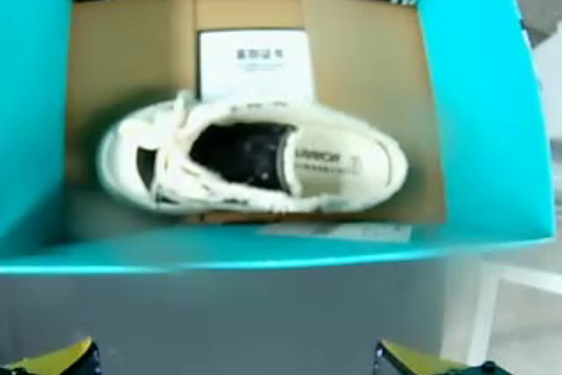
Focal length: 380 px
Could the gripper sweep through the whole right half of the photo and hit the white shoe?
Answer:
No
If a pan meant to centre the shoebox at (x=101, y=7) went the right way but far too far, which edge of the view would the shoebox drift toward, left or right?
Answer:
Right
